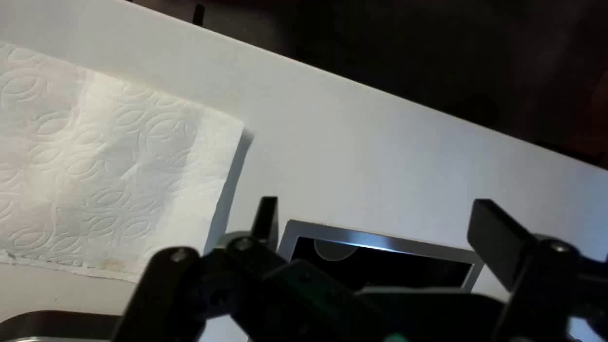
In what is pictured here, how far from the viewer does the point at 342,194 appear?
38.5 centimetres

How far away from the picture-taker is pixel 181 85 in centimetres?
30.6

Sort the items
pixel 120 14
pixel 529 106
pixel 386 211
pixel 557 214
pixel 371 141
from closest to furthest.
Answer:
pixel 120 14 < pixel 371 141 < pixel 386 211 < pixel 557 214 < pixel 529 106

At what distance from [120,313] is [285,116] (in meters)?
0.26

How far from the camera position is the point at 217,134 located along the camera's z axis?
323 mm

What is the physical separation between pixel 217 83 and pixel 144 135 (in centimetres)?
7.7

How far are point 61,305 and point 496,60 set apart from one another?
1.35 meters

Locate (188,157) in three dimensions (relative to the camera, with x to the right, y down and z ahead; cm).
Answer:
(-10.5, -1.2, 32.5)

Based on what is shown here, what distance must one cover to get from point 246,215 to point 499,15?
1200 mm

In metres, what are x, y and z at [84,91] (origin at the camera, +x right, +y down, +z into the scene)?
(-0.175, -0.063, 0.287)

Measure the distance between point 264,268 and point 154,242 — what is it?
28.0cm

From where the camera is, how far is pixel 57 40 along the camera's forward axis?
272mm

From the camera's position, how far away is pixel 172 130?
0.31 metres

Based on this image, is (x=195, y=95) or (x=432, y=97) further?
(x=432, y=97)

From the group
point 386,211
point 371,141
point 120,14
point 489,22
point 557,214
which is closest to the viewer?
point 120,14

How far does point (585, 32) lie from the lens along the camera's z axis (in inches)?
49.70

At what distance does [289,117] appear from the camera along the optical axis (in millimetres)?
340

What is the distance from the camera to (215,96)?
316 mm

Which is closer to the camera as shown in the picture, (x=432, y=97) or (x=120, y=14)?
(x=120, y=14)

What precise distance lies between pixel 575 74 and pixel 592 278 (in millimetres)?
1558

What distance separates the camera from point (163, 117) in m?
0.31

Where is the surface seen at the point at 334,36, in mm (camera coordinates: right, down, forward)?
(92, -401, 1069)

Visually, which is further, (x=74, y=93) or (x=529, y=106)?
(x=529, y=106)
